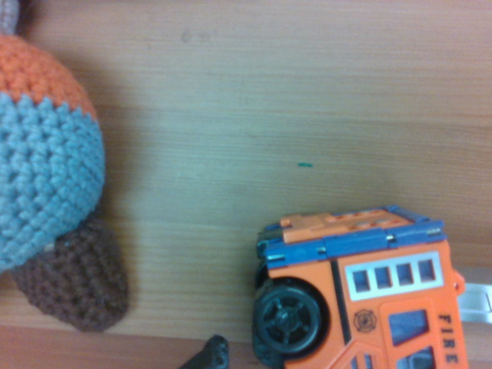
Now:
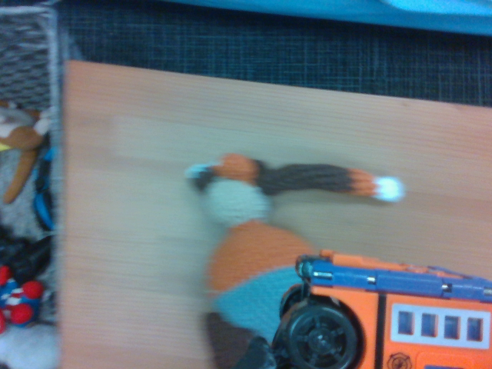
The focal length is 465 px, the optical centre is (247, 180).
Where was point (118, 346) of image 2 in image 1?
out of view
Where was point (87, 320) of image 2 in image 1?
out of view
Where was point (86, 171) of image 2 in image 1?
out of view
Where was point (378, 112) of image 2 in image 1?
out of view
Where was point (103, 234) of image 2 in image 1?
out of view
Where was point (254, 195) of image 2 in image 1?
out of view
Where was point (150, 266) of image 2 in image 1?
out of view
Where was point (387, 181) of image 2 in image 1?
out of view
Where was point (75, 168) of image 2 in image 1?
out of view
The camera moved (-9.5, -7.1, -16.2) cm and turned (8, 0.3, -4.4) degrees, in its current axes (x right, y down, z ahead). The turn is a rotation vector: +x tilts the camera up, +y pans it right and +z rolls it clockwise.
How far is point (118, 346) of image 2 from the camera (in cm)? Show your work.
In image 1: out of view, so can't triangulate
Estimated depth ≈ 33.6 cm
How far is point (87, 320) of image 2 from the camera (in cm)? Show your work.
In image 1: out of view, so can't triangulate
Estimated depth ≈ 33.9 cm
